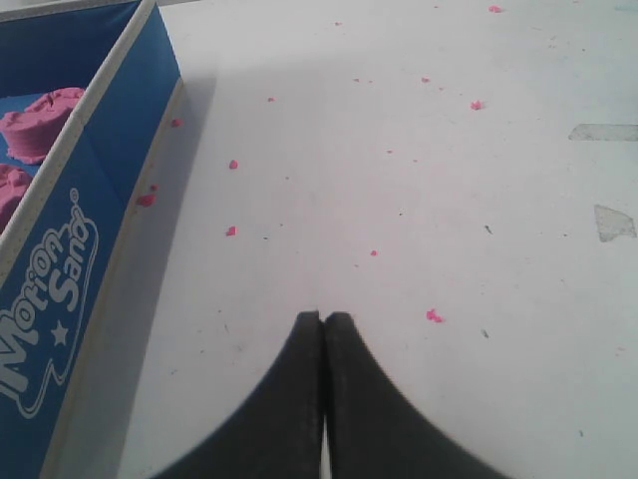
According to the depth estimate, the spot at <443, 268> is 11.3 inches from the camera.
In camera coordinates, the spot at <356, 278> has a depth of 11.4 inches.
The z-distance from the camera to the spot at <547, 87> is 16.2 inches.
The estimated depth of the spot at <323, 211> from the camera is 13.1 inches.
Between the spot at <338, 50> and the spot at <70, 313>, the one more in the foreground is the spot at <70, 313>.
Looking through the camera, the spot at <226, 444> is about 2.6 inches away.
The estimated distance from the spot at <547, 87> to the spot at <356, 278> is 9.9 inches.
